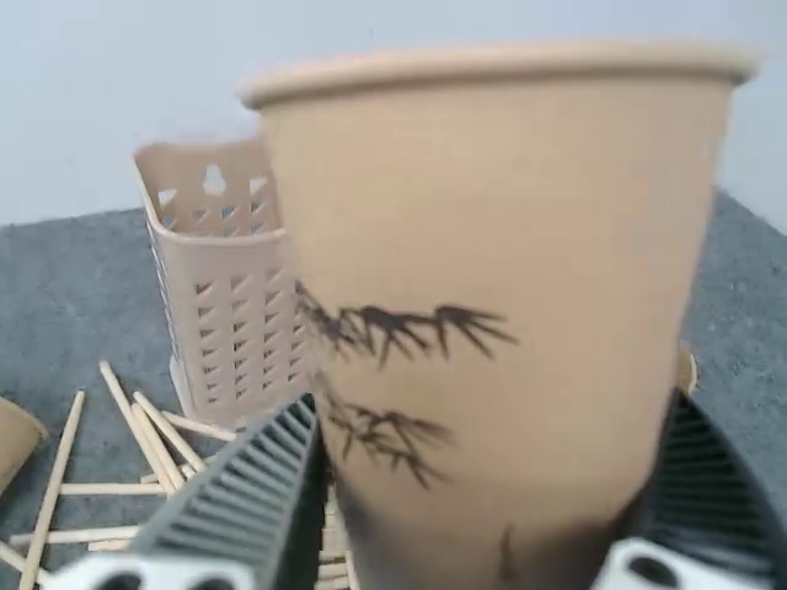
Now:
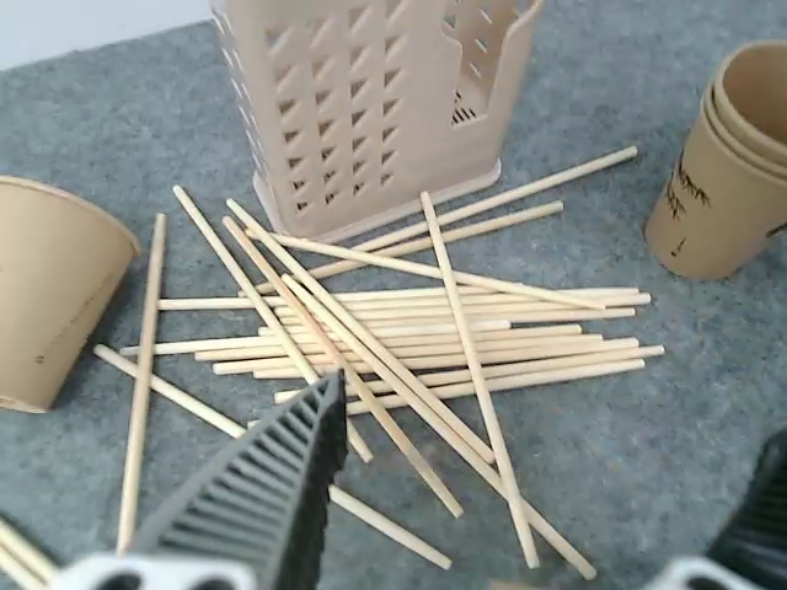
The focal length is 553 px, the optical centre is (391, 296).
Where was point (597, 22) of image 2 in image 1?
hidden
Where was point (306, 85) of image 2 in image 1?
[226, 318]
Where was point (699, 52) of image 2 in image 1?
hidden
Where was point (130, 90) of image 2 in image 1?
[62, 267]
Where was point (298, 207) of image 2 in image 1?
[209, 400]
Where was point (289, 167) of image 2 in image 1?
[204, 373]
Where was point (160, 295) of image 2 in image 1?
[63, 478]
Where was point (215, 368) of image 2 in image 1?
hidden
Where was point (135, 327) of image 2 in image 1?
[30, 513]
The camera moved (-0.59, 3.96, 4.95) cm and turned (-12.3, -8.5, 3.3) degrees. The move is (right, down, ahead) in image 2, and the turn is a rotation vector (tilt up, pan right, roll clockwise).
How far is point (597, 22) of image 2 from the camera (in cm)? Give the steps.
Same point in image 1: hidden, so can't triangulate
Depth by eye ≈ 42.7 cm
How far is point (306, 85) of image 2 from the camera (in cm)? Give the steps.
Same point in image 1: (226, 318)
Lens distortion: small
With the camera's turn undone = (226, 318) rotated by (12.3, 8.5, -3.3) degrees = (309, 206)
Parallax in y = 206 − 85 = 121 px
Pixels from centre = 206 − 296 = -90 px
Depth = (focal length × move down − pixels from centre × move ahead) ÷ parallax = (553 × 3.96 − (-90) × 4.95) ÷ 121 = (2189.88 − (-445.5)) ÷ 121 = 2635.38 ÷ 121 = 21.8 cm
